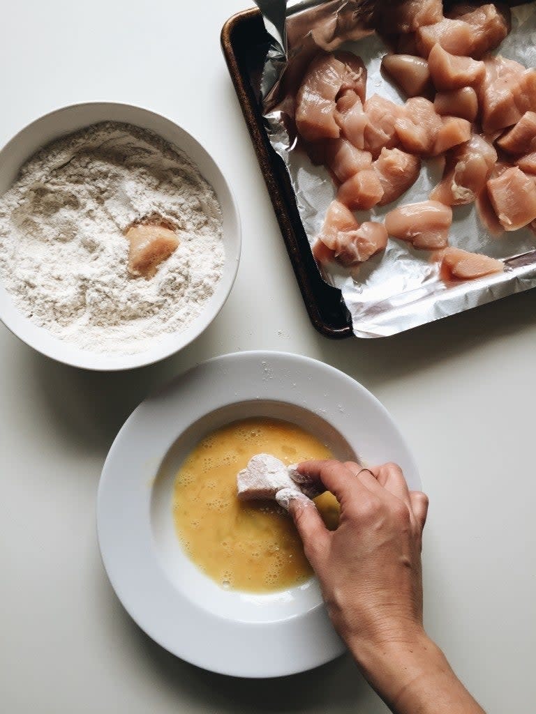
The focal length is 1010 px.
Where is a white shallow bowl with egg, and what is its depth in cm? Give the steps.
Location: (151, 521)
Opposite edges: (183, 657), (274, 352)
Apparent span = √((274 − 183)² + (657 − 352)²) = 318 px
Real span ≈ 22.0 cm
Depth = focal length × real span / apparent span = 1010 × 22.0 / 318 = 69.9 cm
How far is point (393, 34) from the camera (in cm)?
75.7
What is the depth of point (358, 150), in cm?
74.1
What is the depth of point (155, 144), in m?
0.690
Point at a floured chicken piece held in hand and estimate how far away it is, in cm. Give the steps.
Location: (271, 480)
Opposite edges: (236, 475), (324, 489)
Apparent span = √((324 − 236)² + (489 − 475)²) = 89 px
Real span ≈ 6.2 cm
Depth = focal length × real span / apparent span = 1010 × 6.2 / 89 = 70.4 cm
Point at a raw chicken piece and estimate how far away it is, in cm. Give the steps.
Location: (319, 98)
Opposite edges: (311, 141), (328, 54)
Apparent span = √((328 − 311)² + (141 − 54)²) = 89 px
Real span ≈ 6.3 cm
Depth = focal length × real span / apparent span = 1010 × 6.3 / 89 = 71.5 cm
